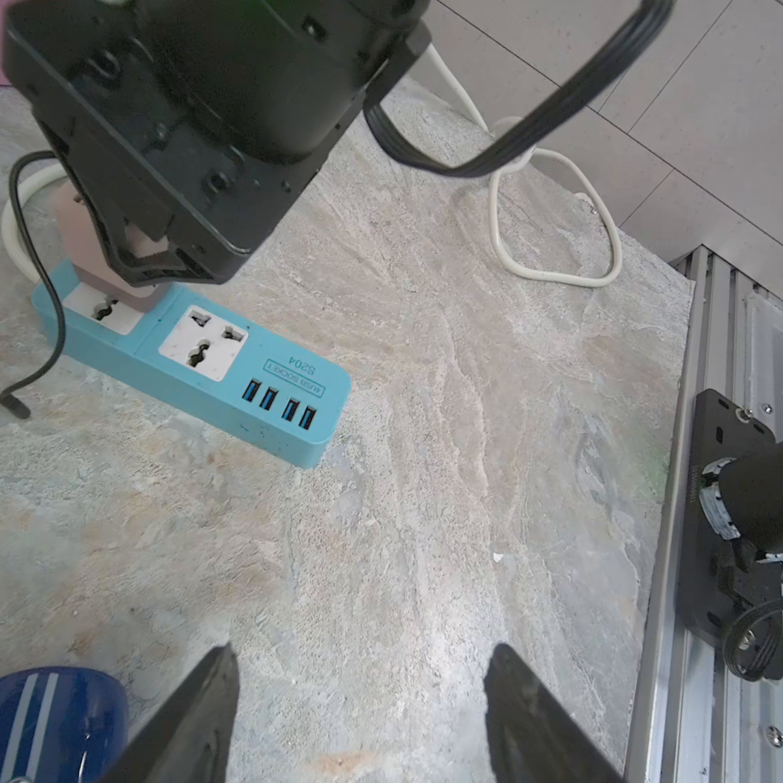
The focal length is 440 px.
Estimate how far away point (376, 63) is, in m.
0.111
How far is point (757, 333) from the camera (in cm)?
44.6
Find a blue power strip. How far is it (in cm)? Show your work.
Pixel: (278, 395)
Endpoints: (55, 287), (337, 422)
Apparent size = sqrt((337 - 55)^2 + (422 - 287)^2) = 313 px
Real size ≈ 15.1 cm
Distance from the camera = focal length * real size / apparent size = 440 * 15.1 / 313 = 21.2 cm
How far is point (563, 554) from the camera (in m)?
0.268
